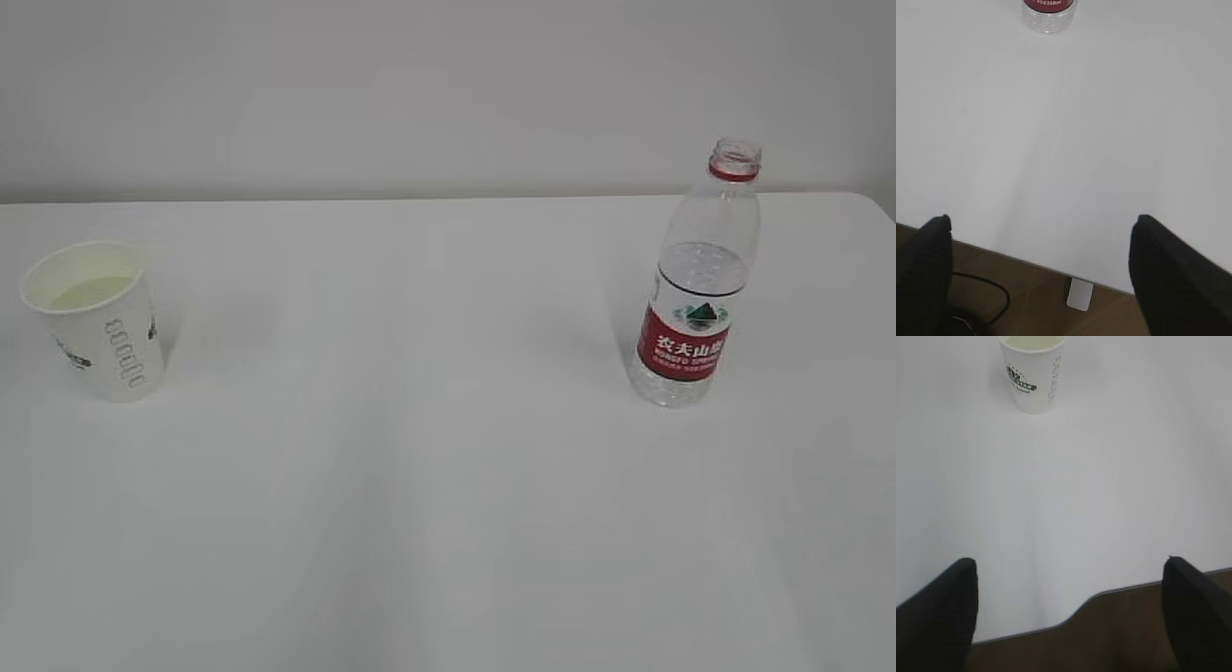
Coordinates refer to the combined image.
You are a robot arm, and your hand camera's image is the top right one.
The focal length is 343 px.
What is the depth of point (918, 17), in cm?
42.3
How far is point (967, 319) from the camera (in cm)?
100.3
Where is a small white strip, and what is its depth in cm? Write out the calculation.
Pixel: (1081, 293)
Opposite edges: (1068, 291), (1090, 297)
Span in the image = √((1090 − 1068)² + (297 − 291)²) = 23 px
Actual span ≈ 6.8 cm
Depth = focal length × actual span / span in the image = 343 × 6.8 / 23 = 101.4 cm
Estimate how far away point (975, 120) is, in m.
0.37
